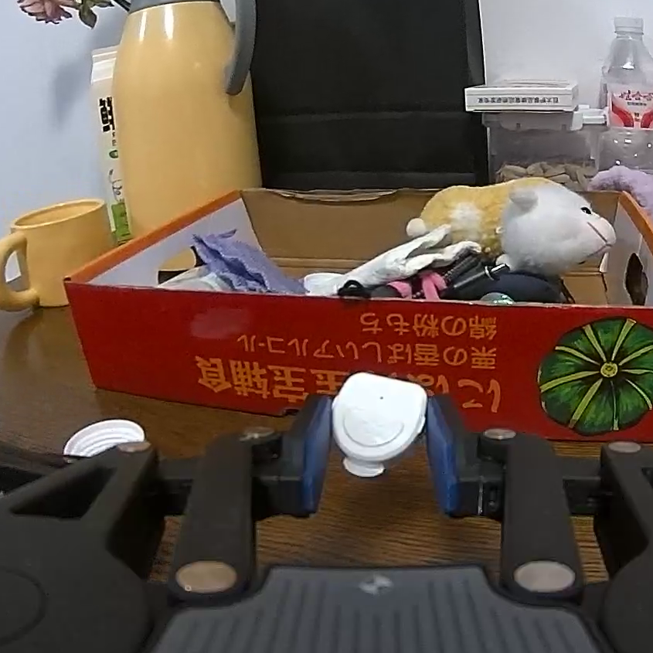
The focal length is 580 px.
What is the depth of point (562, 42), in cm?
59.4
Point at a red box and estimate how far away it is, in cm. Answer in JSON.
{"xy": [559, 372], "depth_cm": 23.7}
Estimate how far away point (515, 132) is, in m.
0.53
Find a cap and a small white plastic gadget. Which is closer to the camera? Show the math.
Cap: pixel (121, 428), depth ~ 25.8 cm
Small white plastic gadget: pixel (379, 414), depth ~ 14.6 cm
Compare the depths: 14.6 < 25.8
Closer: small white plastic gadget
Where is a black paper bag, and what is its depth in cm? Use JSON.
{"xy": [366, 58], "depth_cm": 56.3}
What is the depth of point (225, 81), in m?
0.48
